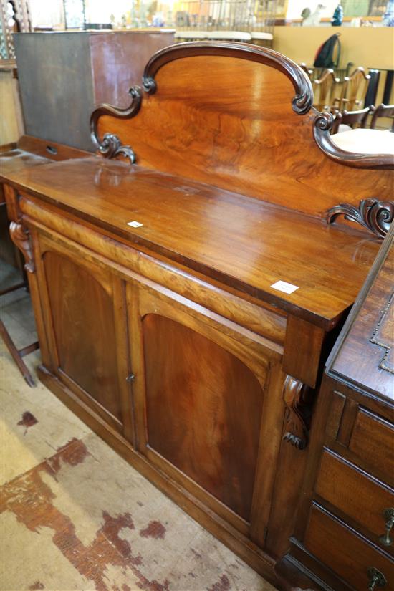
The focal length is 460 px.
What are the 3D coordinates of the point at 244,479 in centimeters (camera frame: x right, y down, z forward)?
(14, 53, 133)

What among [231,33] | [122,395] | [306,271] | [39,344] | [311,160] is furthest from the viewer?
[231,33]

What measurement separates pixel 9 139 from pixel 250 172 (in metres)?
1.93

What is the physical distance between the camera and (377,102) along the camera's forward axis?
20.4 feet

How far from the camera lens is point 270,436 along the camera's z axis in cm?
117

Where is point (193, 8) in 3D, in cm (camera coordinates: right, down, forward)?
(-5, -431, 691)

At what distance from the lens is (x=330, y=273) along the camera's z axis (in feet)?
3.36

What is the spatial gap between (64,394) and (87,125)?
4.21 ft

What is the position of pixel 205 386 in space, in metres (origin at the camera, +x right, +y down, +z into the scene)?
(0.03, 0.26, 1.31)

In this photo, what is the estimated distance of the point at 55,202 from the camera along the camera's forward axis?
147cm

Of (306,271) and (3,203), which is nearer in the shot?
(306,271)

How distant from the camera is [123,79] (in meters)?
2.19

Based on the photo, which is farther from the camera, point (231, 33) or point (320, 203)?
point (231, 33)

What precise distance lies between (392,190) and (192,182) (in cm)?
71

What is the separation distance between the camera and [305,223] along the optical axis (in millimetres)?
1287

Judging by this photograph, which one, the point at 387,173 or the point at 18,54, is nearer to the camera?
the point at 387,173

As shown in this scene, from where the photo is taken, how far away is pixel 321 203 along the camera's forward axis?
1.30 m

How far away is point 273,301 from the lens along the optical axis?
93cm

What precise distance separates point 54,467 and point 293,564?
105 centimetres

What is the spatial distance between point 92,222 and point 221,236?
0.41 meters

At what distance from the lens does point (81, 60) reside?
210 cm

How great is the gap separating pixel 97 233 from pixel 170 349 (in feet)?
1.39

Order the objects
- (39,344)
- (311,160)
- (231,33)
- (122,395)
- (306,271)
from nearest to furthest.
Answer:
(306,271)
(311,160)
(122,395)
(39,344)
(231,33)
